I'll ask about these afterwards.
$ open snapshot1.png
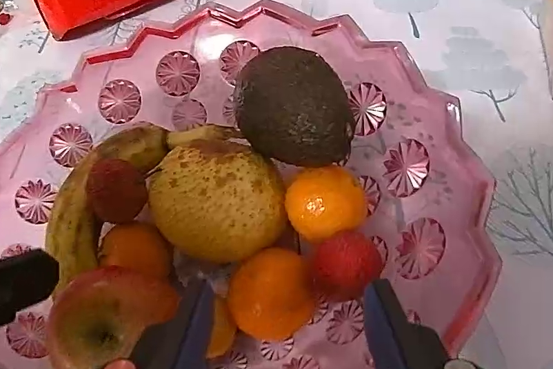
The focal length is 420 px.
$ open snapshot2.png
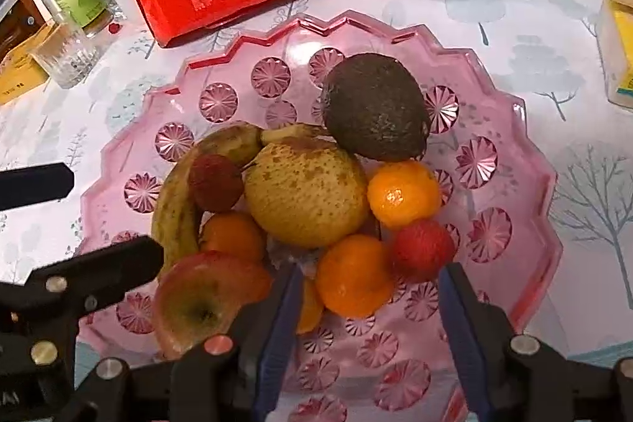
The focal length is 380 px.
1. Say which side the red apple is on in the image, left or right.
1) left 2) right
1
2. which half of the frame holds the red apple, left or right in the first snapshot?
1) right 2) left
2
